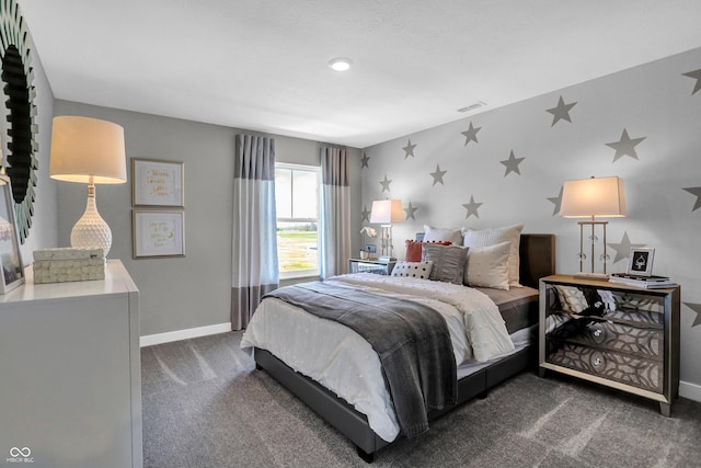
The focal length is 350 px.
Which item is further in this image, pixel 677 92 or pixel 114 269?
pixel 677 92

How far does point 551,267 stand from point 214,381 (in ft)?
9.73

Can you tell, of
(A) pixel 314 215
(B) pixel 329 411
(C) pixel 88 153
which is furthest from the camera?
(A) pixel 314 215

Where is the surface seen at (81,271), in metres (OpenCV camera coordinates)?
(-0.97, 0.13, 1.28)

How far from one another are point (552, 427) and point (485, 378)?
455 millimetres

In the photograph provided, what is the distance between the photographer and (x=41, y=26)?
2.06 metres

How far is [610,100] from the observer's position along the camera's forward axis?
279 cm

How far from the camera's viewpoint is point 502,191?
3527 millimetres

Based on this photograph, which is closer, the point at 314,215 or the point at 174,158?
the point at 174,158

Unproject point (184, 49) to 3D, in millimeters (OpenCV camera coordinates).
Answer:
(-1090, -1208, 2326)

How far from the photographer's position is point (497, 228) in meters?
3.47

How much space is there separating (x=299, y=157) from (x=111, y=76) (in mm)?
2249

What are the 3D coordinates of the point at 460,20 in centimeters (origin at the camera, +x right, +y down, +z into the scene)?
(63, -122, 203)

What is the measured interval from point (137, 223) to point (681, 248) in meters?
4.60

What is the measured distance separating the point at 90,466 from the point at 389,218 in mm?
3549

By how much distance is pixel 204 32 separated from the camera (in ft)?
6.99

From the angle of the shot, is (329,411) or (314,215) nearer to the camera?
(329,411)

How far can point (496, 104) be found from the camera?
3.43 m

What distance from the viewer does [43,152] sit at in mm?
2414

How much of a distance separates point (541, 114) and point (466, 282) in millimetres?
1666

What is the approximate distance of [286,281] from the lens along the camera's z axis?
4586mm

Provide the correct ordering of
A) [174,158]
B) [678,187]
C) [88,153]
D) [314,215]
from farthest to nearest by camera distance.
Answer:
[314,215] → [174,158] → [678,187] → [88,153]

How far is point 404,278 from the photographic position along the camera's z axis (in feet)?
10.3
